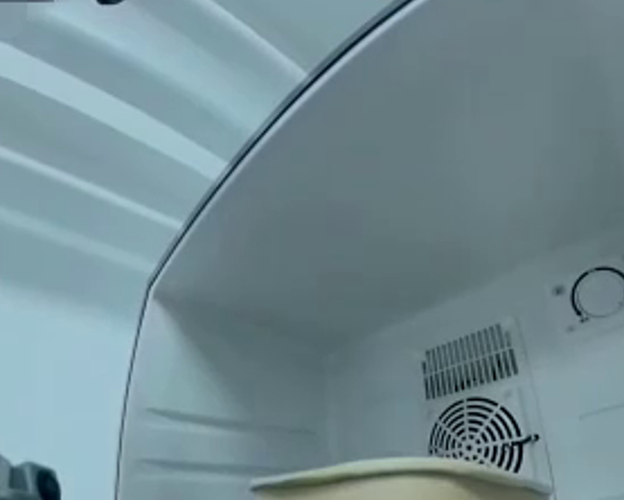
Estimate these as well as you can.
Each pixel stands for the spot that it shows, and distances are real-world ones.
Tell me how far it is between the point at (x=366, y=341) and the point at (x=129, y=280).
76.8cm

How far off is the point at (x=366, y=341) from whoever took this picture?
35.5cm

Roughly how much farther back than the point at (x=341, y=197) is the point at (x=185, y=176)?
84.5cm

